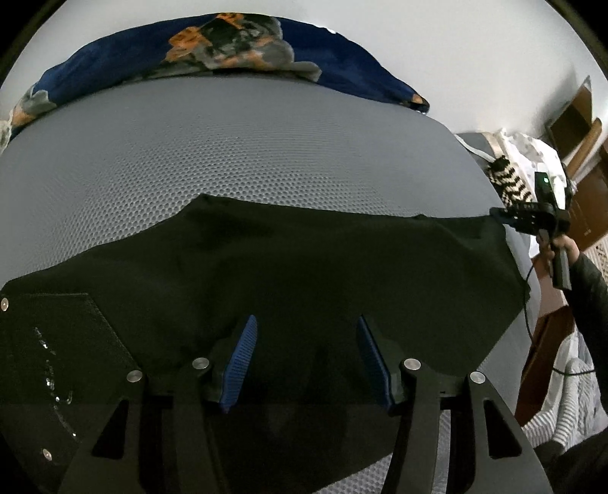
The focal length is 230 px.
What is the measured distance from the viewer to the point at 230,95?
0.906 feet

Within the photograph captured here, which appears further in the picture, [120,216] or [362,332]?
[120,216]

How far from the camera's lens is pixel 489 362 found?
8.06 inches

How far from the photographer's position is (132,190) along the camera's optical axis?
0.169 metres

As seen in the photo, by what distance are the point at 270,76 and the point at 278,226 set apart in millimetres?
357

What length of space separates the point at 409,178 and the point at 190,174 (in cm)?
28.9

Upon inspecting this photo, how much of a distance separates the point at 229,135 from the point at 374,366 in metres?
0.264

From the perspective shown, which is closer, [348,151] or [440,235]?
[440,235]

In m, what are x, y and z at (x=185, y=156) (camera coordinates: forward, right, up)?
(0.204, -0.123, 0.103)

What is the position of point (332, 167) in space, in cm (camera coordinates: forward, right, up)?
(25.9, 3.3, 10.4)

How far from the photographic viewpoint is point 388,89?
41.8 cm

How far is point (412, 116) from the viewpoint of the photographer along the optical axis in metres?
0.470

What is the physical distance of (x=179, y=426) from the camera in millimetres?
44

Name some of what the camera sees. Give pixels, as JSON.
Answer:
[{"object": "sequinned pocket", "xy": [57, 342]}, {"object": "grey mesh mattress", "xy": [228, 152]}, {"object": "dark blue flowered blanket", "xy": [228, 49]}]

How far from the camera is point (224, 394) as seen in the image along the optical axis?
0.063m

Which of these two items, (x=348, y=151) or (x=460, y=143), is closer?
(x=348, y=151)

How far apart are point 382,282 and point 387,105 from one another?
0.472 m

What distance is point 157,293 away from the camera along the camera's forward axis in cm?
12.4
